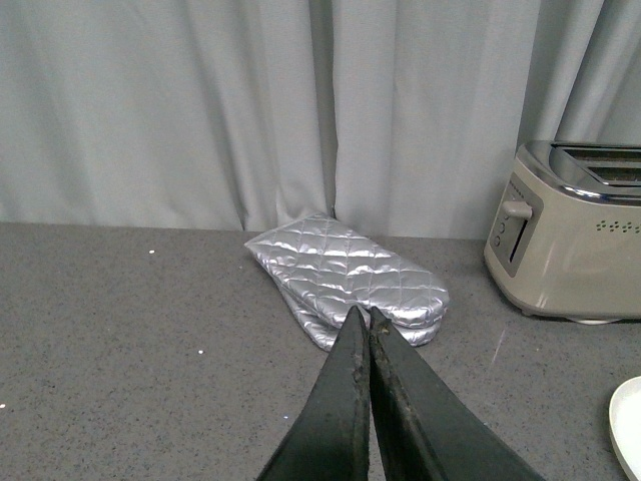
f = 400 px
how far is the point at [531, 306] from the point at [186, 334] in real life
[centimetres]
About 42.3 centimetres.
Pick the nearer of the point at [18, 79] and the point at [186, 334].
The point at [186, 334].
How far away does the point at [531, 306] sit from the point where this was shot? [centimetres]
About 49.7 centimetres.
What's the 3D distance the point at [572, 242] to the point at [197, 87]? [centimetres]
About 50.4 centimetres.
Let me know the depth of the point at [115, 180]. [centimetres]
About 62.1 centimetres.
Camera-to-point at [99, 278] range? [centimetres]
About 54.8 centimetres.
Tell me the distance from the camera to the point at [197, 87]. [centimetres]
About 54.2 centimetres.
Camera distance of the point at [572, 242]? [centimetres]
About 43.8 centimetres.
